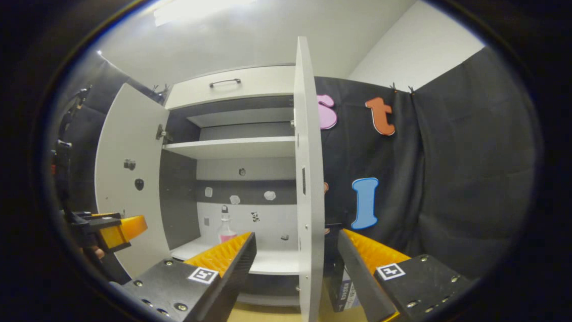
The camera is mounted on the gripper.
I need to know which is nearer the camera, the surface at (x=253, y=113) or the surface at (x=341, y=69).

the surface at (x=253, y=113)

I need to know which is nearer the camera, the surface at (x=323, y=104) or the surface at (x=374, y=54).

the surface at (x=323, y=104)

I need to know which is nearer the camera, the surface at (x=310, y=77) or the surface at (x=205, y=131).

the surface at (x=310, y=77)

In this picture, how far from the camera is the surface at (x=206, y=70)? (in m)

approximately 1.482 m

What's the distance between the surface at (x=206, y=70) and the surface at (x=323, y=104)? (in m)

approximately 1.604 m

